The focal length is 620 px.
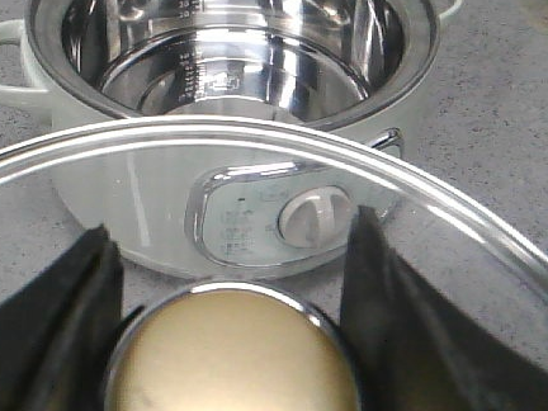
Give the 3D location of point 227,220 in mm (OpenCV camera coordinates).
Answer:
(-23, 7, 311)

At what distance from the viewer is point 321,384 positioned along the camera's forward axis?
0.10m

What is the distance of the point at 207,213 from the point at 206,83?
0.19 meters

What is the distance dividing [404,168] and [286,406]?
0.329 ft

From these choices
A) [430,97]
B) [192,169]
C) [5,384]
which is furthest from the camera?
[430,97]

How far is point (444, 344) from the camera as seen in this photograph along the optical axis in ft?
0.28

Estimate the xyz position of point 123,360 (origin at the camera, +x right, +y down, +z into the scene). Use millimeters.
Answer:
(-23, 24, 98)

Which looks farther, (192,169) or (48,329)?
(192,169)

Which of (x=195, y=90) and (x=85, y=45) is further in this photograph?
(x=195, y=90)

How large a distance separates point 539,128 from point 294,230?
11.24 inches

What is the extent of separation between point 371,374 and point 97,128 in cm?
10.9

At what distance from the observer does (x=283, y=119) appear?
1.533ft

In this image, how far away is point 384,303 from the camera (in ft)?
0.34

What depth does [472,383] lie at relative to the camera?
78 mm

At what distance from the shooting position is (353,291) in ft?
0.40

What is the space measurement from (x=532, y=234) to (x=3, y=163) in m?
0.36

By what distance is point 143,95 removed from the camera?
448mm

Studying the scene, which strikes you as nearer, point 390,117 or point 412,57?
point 390,117

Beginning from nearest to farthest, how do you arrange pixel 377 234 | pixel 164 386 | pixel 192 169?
pixel 164 386 < pixel 377 234 < pixel 192 169

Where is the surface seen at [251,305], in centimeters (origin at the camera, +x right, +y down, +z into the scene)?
(-0.4, 1.6, 10.5)

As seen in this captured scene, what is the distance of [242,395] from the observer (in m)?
0.10

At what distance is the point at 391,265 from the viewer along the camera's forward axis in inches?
4.26

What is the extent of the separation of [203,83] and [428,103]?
0.615 ft
